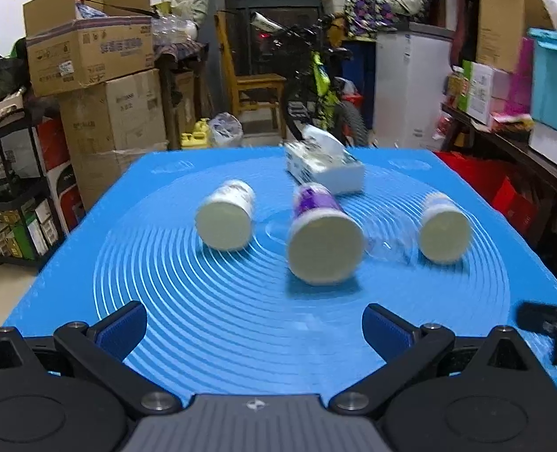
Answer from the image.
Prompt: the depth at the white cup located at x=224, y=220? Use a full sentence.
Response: From the viewpoint of this photo, the white cup located at x=224, y=220 is 0.369 m away.

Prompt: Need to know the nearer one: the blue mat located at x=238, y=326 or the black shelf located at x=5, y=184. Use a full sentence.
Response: Out of the blue mat located at x=238, y=326 and the black shelf located at x=5, y=184, closest to the camera is the blue mat.

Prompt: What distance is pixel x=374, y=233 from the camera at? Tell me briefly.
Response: The camera is separated from pixel x=374, y=233 by 0.417 m.

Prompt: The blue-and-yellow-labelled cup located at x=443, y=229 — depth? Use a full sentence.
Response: From the viewpoint of this photo, the blue-and-yellow-labelled cup located at x=443, y=229 is 0.344 m away.

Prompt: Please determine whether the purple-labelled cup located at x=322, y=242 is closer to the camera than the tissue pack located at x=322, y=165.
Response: Yes

